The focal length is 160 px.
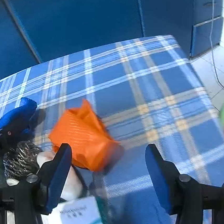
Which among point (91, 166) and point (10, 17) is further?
point (10, 17)

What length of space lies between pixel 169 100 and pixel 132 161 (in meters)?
0.092

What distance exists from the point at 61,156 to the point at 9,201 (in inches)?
1.86

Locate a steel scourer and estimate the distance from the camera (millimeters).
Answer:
(19, 160), 160 millimeters

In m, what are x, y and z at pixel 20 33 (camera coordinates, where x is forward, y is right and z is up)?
(0.436, -0.312, 0.263)

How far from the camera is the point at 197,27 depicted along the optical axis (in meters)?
0.799

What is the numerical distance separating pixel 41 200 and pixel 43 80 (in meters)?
0.274

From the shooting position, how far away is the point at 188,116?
18.0cm

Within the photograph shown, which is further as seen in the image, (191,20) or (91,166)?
(191,20)

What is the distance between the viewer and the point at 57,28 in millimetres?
489

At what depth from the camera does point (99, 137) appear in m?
0.146

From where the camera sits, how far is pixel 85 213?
0.126 metres

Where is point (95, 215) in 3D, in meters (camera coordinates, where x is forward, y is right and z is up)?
(0.123, -0.014, -0.094)

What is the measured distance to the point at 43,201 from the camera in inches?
2.60

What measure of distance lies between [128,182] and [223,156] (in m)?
0.107

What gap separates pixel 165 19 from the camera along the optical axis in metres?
0.672

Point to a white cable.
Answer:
[210,37]

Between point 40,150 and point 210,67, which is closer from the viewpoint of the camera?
point 40,150

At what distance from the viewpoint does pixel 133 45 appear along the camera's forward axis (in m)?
0.294
